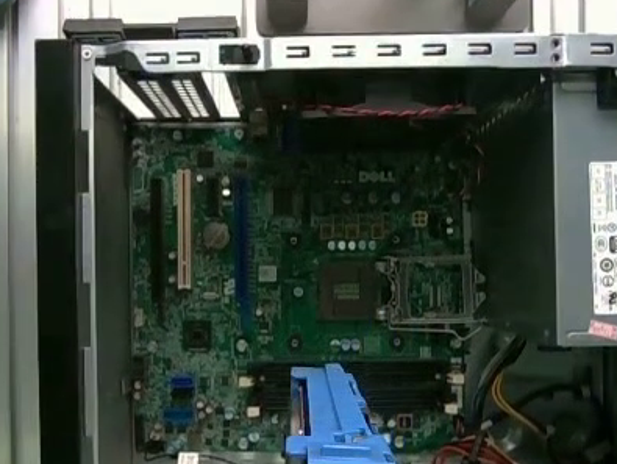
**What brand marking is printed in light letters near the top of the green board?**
The word DELL is printed there.

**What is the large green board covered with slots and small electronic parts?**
It is a computer motherboard.

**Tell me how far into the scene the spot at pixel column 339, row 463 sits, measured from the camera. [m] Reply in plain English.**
The z-distance from the camera to the spot at pixel column 339, row 463 is 0.129 m.

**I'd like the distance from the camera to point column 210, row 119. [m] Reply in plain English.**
By my estimate, point column 210, row 119 is 0.454 m from the camera.

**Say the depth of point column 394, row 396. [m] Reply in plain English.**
Seen from the camera, point column 394, row 396 lies at a depth of 0.444 m.

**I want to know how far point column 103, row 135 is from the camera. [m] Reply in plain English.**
From the lens, point column 103, row 135 is about 0.400 m away.

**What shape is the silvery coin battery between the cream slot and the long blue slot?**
Round and flat

